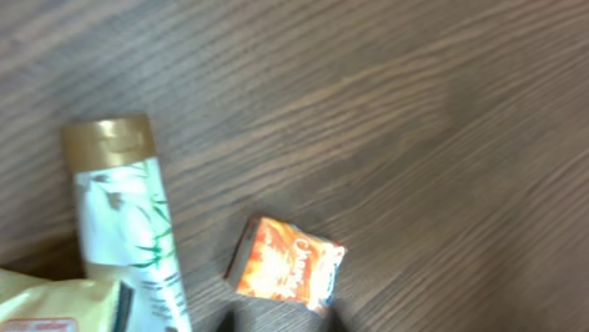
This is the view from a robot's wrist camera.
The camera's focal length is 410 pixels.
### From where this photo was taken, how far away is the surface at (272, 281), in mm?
About 261 millimetres from the camera.

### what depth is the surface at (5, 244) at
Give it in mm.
It's 229 millimetres away.

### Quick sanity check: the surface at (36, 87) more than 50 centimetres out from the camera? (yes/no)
no

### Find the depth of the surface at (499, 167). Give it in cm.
About 37.1 centimetres.

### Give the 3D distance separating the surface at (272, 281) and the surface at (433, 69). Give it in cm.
I'd say 21.3 centimetres.

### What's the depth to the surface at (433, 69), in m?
The camera is 0.337 metres from the surface at (433, 69).

